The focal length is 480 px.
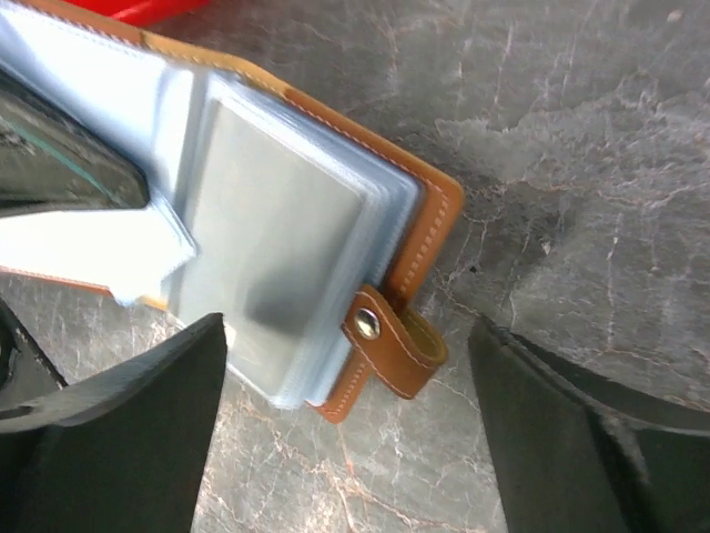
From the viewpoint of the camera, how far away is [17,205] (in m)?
0.141

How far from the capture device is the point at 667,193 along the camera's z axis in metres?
0.140

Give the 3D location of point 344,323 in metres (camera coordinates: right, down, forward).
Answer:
(-0.003, 0.016, 0.137)

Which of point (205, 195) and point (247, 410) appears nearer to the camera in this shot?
point (205, 195)

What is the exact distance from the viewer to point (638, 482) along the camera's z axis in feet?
0.200

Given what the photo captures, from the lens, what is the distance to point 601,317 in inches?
5.89

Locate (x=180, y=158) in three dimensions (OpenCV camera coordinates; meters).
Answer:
(-0.051, -0.031, 0.139)

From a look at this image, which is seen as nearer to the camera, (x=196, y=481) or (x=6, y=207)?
(x=196, y=481)

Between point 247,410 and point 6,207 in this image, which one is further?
point 247,410

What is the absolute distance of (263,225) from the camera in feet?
0.436

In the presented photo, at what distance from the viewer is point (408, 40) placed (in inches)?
7.29

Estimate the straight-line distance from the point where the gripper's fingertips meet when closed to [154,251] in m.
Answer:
0.067

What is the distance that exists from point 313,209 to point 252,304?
1.63 inches

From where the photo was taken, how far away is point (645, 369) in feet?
0.470

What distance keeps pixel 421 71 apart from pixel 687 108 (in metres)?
0.088

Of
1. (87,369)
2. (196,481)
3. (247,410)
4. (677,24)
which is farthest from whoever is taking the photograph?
(87,369)

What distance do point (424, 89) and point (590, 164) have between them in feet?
0.220

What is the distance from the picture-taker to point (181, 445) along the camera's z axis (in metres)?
0.106

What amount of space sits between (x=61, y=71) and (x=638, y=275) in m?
0.175

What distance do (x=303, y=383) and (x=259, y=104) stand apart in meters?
0.085

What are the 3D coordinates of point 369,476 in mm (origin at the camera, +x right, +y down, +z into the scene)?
(6, 86, 195)

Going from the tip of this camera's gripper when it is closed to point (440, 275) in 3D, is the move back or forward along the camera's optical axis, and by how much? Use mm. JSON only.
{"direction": "forward", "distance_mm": 29}

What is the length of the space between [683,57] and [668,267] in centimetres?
6.1

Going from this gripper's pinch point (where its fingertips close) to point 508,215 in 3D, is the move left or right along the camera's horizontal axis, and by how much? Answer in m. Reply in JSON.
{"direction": "right", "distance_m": 0.055}

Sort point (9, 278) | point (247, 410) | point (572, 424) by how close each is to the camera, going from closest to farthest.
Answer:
point (572, 424)
point (247, 410)
point (9, 278)

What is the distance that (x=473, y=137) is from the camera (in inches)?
6.75

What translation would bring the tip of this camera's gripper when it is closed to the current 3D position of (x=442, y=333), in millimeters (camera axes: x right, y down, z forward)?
(35, 8, 29)
